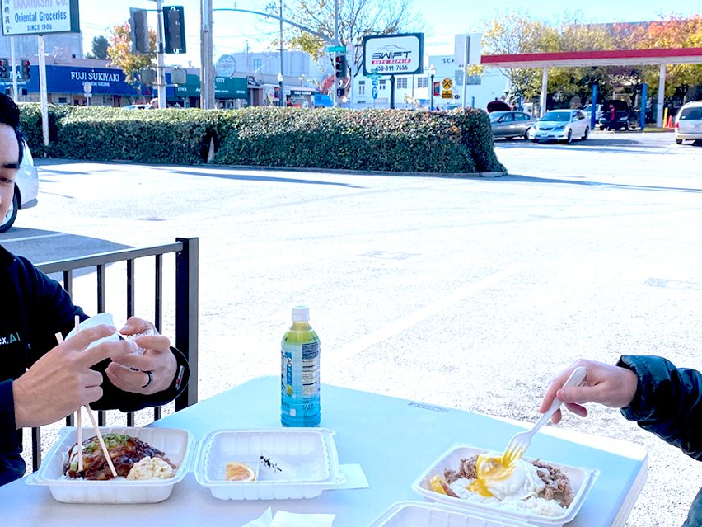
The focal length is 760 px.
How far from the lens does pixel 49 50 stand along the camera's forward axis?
63836 millimetres

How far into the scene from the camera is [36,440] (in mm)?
2692

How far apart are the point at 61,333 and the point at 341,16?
40.5 m

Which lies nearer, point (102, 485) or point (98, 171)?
point (102, 485)

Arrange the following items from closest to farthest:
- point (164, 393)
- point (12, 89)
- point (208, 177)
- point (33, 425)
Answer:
1. point (33, 425)
2. point (164, 393)
3. point (208, 177)
4. point (12, 89)

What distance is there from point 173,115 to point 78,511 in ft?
72.7

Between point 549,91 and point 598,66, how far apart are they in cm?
1053

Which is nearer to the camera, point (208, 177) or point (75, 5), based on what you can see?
point (208, 177)

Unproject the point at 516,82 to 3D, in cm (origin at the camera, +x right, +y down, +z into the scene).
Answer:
(1165, -1279, 5351)

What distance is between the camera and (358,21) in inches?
1618

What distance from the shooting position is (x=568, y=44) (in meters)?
53.8

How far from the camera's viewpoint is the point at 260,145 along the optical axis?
21.3 meters

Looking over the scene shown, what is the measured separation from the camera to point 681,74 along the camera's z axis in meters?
49.7

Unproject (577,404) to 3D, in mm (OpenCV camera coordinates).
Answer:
(585, 363, 1964)

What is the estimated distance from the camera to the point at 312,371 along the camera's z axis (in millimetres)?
2083

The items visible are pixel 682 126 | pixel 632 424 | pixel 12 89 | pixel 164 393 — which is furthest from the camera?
pixel 12 89

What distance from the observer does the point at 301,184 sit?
55.2ft

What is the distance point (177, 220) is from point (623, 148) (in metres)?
23.1

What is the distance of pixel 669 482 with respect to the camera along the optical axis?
144 inches

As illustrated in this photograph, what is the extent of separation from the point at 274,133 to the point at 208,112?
2.55 metres

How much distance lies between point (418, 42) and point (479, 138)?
5.15 metres

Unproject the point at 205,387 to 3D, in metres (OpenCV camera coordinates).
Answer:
(-0.91, 0.77, 4.79)

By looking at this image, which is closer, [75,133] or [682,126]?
[75,133]
